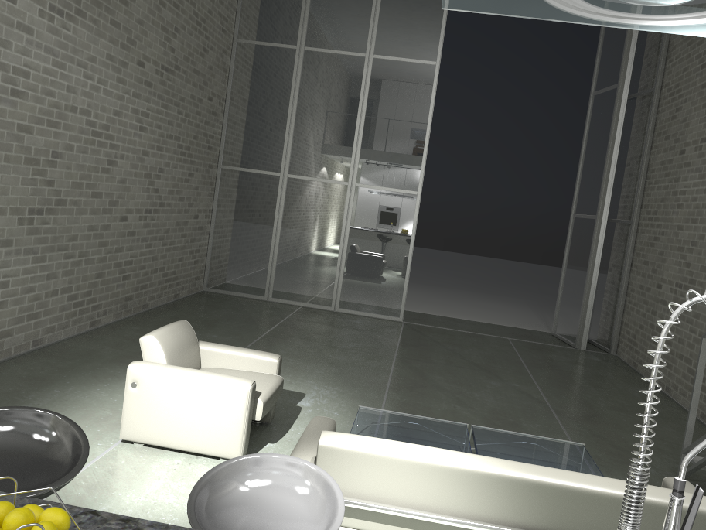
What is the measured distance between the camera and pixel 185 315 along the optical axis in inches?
350

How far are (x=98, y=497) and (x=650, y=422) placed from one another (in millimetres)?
5341

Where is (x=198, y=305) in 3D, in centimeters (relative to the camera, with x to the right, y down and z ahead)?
(-220, 57, 974)

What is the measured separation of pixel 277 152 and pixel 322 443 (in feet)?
26.6

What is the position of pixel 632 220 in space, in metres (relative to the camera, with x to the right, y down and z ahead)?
(4.16, -0.66, 10.22)

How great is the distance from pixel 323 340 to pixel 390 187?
3067 millimetres

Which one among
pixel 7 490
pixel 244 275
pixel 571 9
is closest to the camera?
pixel 571 9

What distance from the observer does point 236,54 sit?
10.7 meters

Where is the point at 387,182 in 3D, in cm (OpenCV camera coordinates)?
(52, -127, 1056)

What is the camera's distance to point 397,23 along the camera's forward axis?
10.4 metres

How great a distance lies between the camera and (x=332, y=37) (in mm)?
10482

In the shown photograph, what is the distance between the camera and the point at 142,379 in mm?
4408

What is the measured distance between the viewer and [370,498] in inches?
125

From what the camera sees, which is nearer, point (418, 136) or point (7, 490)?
point (7, 490)

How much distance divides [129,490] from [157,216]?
17.7ft

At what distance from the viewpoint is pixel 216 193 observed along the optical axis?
10868 millimetres

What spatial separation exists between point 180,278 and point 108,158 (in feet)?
9.96

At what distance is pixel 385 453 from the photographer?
3.07 m

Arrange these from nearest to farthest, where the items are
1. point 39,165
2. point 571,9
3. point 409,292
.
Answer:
1. point 571,9
2. point 39,165
3. point 409,292

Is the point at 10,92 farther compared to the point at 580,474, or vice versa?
the point at 10,92

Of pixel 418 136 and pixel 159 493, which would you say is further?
pixel 418 136

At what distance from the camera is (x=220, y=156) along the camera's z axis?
10808 mm

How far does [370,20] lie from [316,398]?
6.57 m
